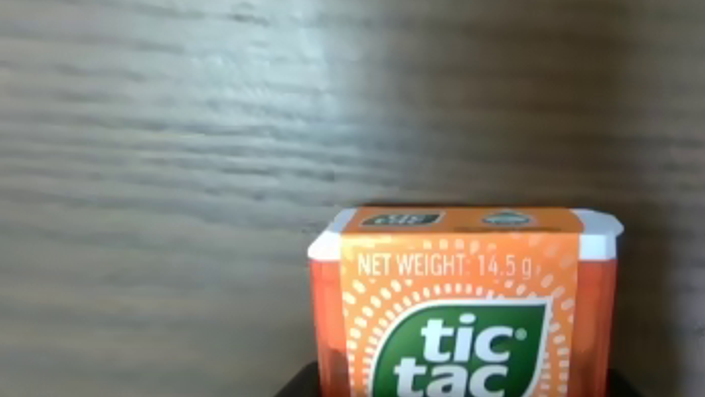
| depth reading for the orange mint box at pixel (464, 349) | 7.5 centimetres |
| the point at (96, 169) → the orange mint box at pixel (464, 349) length | 6.3 centimetres |
| the point at (574, 132) observed depth | 9.4 centimetres |
| farther from camera (the point at (392, 45) vs the point at (381, 248)) | the point at (392, 45) |
| depth at the point at (29, 361) | 11.2 centimetres |
